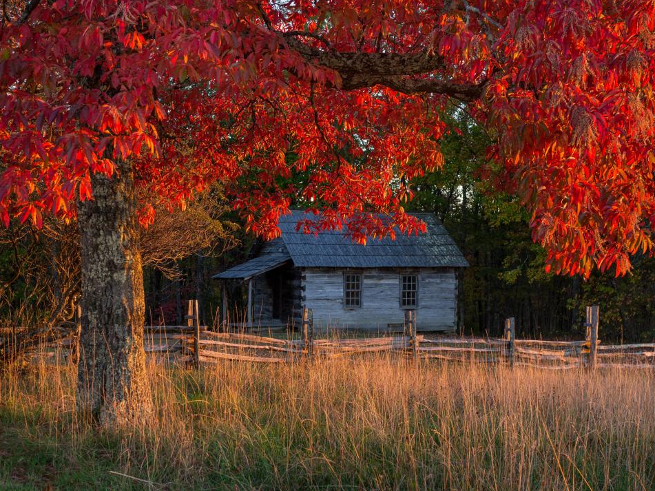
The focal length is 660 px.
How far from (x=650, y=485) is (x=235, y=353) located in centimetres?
914

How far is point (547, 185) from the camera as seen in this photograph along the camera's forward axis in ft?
14.1

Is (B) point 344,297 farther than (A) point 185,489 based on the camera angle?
Yes

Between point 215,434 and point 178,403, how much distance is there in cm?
118

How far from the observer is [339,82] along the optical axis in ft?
19.1

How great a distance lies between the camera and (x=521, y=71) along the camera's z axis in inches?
168

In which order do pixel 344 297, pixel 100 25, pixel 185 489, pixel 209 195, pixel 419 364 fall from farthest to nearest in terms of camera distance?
pixel 344 297
pixel 209 195
pixel 419 364
pixel 185 489
pixel 100 25

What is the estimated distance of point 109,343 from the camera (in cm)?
679

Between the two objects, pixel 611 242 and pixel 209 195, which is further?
pixel 209 195

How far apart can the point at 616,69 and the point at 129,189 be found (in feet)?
16.0

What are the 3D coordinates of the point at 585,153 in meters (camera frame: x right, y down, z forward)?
(1.61, -0.58, 4.11)

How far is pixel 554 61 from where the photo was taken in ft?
13.1

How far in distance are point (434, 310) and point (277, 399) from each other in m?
18.5

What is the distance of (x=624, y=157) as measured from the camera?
4.63m

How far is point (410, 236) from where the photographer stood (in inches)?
1048

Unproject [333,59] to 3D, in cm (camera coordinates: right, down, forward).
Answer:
(6, -177, 631)

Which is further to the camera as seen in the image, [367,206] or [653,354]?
[653,354]

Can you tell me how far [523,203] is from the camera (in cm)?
438

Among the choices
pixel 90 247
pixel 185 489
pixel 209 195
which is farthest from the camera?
pixel 209 195

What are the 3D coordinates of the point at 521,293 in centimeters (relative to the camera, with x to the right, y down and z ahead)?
(915, 228, 3119)

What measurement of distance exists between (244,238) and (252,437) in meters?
27.4

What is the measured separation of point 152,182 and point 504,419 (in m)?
6.11

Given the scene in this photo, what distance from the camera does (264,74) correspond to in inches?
227
